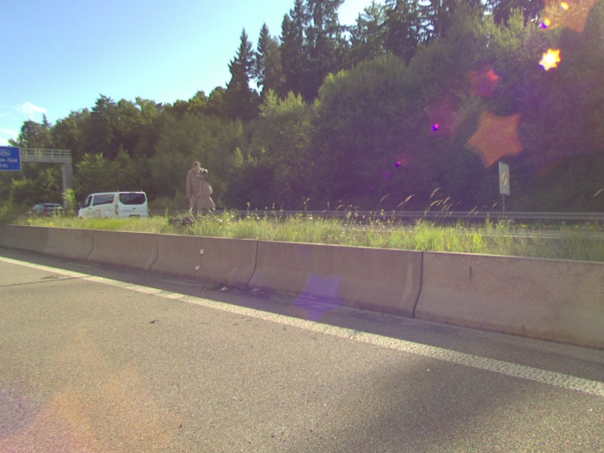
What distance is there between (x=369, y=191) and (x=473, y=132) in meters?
10.9

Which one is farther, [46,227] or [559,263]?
[46,227]

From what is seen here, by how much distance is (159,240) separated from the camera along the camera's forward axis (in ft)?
38.7

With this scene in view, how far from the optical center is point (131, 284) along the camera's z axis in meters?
9.96

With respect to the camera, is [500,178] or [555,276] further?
[500,178]

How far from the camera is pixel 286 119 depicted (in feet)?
133

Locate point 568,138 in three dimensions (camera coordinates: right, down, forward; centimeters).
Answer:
(1345, -428, 2409)

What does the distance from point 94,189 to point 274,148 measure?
1550 inches

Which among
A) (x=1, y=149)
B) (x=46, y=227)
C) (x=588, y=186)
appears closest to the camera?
(x=46, y=227)

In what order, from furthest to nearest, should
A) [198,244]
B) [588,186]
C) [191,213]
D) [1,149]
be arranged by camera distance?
[1,149], [191,213], [588,186], [198,244]

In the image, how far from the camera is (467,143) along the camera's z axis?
101 ft

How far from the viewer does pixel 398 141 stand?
31141 mm

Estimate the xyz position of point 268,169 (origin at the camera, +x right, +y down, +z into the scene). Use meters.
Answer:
(-2.65, -4.50, 41.25)

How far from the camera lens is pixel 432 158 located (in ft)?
99.0

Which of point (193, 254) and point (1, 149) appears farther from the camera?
point (1, 149)

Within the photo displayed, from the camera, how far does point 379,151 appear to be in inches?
1254

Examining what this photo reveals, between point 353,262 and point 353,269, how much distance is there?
0.11 metres

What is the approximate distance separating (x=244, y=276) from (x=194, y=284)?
4.24ft

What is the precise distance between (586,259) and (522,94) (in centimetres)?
2224

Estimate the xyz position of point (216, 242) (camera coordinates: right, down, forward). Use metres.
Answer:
(-1.64, 0.30, 10.05)

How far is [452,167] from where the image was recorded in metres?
29.5

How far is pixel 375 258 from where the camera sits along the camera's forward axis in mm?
7137

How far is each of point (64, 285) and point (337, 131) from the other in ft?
85.5
